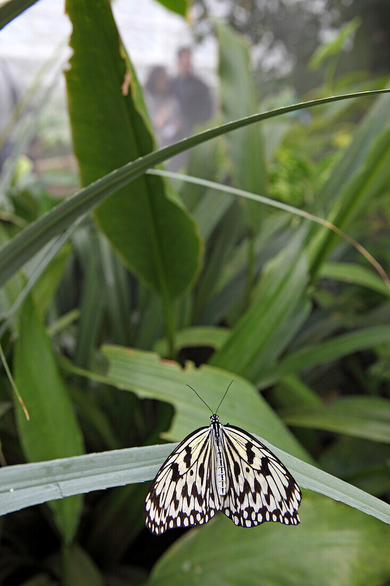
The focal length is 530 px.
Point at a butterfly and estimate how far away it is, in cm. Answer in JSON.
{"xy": [221, 481], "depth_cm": 41.4}
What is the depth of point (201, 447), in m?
0.43
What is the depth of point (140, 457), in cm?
47.2
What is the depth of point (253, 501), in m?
0.42
